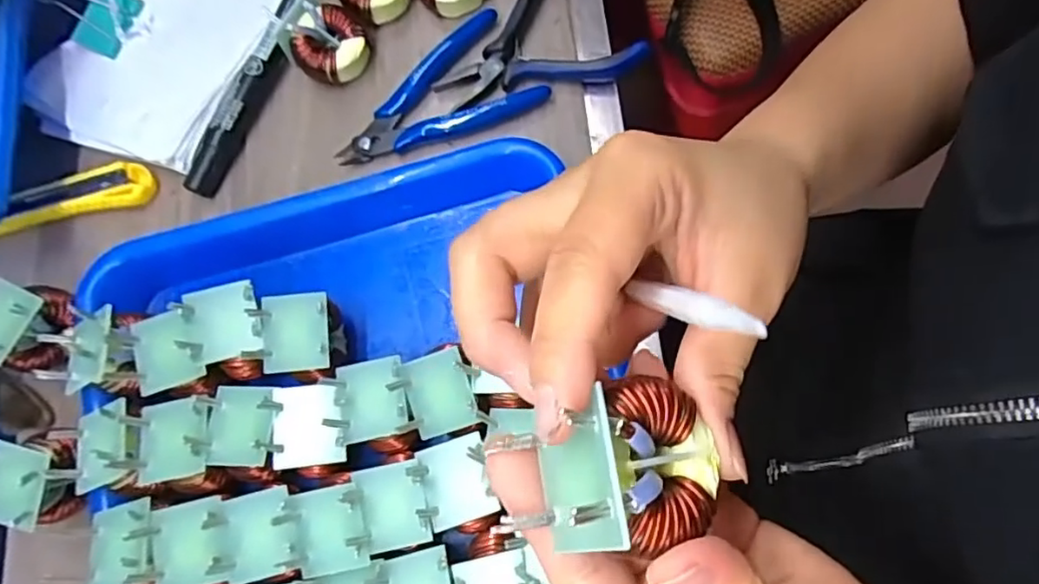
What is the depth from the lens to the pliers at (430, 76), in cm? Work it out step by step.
Edge pixels: (338, 160), (550, 90)
Actual span across the line of sight ≈ 12.5 cm
Apparent span = sqrt((550 - 338)^2 + (160 - 90)^2) = 223 px
Focal length ≈ 620 px
Distance = focal length * actual span / apparent span = 620 * 12.5 / 223 = 34.8 cm
